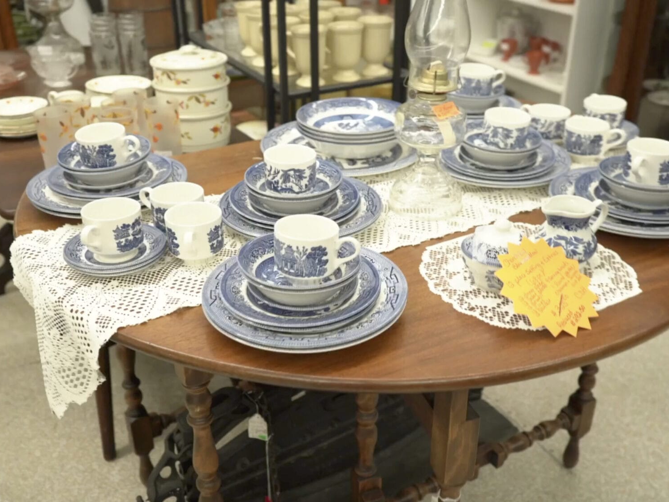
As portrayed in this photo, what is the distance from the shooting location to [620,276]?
3.61 feet

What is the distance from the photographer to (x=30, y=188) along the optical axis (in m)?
1.33

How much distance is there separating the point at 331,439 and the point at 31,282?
0.73 metres

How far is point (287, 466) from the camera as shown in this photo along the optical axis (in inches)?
60.3

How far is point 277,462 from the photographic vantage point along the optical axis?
1512 mm

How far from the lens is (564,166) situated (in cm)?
140

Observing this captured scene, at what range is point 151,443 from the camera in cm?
165

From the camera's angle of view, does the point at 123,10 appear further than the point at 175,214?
Yes

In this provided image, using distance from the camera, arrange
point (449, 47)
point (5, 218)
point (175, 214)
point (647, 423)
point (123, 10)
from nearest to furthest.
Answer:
point (175, 214) → point (449, 47) → point (5, 218) → point (647, 423) → point (123, 10)

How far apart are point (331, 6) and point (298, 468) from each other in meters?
1.28

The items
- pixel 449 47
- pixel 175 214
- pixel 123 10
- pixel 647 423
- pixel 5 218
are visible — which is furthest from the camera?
pixel 123 10

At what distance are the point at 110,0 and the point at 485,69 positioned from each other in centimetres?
188

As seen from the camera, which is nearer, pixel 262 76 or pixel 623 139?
pixel 623 139

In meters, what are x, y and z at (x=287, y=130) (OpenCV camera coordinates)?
(-0.10, -0.26, 1.56)

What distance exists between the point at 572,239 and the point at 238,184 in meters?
0.58

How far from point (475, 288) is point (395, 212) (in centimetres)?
27

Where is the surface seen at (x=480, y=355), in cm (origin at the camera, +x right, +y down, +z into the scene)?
(19, 13, 94)

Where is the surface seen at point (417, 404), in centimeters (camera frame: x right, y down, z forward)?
(14, 27, 127)

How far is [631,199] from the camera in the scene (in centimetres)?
124

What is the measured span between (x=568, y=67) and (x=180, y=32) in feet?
4.62

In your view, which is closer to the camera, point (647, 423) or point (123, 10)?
point (647, 423)

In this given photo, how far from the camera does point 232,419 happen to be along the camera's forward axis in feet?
4.65

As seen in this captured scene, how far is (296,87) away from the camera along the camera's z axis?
1992 millimetres
